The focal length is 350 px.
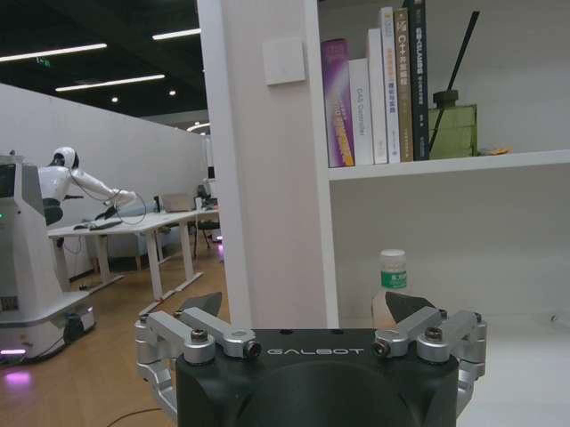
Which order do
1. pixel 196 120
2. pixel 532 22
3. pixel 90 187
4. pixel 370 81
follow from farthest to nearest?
pixel 196 120, pixel 90 187, pixel 532 22, pixel 370 81

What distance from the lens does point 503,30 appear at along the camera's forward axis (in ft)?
2.230

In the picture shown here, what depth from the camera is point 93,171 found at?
14.554 feet

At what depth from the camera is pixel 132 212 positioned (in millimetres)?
3215

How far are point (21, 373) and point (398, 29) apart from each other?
2.774 meters

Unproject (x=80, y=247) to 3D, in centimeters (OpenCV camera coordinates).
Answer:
(-245.3, 34.8, 413.6)

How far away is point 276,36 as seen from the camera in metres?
0.750

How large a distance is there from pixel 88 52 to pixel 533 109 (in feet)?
24.191

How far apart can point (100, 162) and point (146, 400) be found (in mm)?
3675

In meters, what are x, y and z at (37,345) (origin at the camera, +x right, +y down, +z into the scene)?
(-1.627, 0.833, 2.267)

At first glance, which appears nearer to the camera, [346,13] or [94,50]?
[346,13]

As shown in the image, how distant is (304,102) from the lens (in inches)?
29.94

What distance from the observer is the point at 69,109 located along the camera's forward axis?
4188 millimetres

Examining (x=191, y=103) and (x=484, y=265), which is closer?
(x=484, y=265)

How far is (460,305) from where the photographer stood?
2.491 ft

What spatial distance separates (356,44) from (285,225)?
412 millimetres

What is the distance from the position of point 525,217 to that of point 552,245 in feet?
0.264

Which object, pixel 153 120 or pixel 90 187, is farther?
pixel 153 120

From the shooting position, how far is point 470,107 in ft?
1.940

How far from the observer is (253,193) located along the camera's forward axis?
0.808 m

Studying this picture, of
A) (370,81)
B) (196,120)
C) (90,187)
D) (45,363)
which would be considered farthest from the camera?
(196,120)

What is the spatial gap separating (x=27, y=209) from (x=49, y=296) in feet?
2.038

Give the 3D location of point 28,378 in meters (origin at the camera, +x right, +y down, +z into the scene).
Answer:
(-1.563, 0.972, 2.104)
